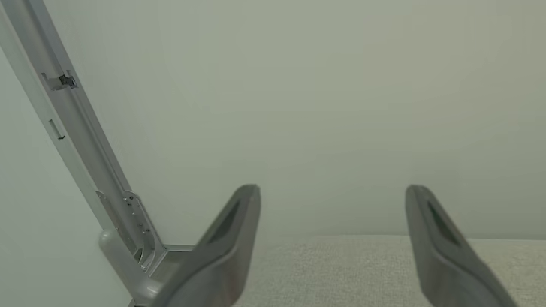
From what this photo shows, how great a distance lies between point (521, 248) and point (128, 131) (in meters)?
0.682

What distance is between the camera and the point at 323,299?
0.337 m

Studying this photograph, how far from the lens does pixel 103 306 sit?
69.1cm

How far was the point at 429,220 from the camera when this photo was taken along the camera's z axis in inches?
3.39

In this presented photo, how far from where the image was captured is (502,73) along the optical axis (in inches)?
20.12

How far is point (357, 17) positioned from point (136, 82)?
0.398 metres

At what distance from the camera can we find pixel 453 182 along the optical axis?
61.8cm

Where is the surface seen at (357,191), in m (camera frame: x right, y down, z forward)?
(0.160, 0.073, 0.681)

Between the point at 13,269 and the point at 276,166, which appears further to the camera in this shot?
the point at 276,166

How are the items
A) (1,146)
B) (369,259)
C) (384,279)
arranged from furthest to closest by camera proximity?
(1,146), (369,259), (384,279)

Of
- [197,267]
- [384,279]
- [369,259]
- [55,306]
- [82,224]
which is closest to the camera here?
[197,267]

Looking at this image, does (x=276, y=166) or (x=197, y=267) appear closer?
(x=197, y=267)

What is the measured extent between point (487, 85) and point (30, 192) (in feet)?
2.292

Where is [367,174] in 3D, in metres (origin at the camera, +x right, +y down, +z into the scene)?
(0.174, 0.038, 0.657)

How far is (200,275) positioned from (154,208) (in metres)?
0.810

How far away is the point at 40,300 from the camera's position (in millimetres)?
570

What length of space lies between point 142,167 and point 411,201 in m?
0.753

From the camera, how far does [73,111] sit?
2.217 ft

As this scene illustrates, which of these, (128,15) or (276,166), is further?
(276,166)

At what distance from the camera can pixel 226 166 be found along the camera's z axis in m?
0.731

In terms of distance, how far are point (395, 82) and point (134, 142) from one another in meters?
0.508

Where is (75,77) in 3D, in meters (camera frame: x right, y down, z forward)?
(-0.350, -0.134, 0.702)

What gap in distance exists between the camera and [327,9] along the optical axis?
1.768 feet
